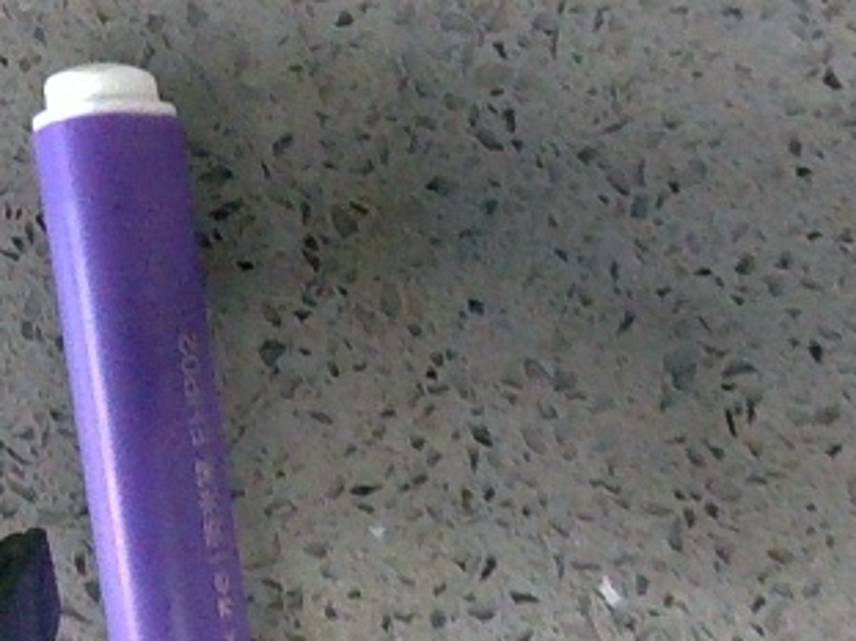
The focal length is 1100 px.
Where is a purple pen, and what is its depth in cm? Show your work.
Pixel: (111, 149)
Endpoints: (96, 540), (232, 522)
Span in the image = √((232 − 96)² + (540 − 522)²) = 137 px
Physical span ≈ 1.5 cm
Distance = focal length × physical span / span in the image = 1100 × 1.5 / 137 = 12.0 cm
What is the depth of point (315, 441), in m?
0.129
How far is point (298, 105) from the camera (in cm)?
12.6
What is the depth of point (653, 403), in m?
0.128
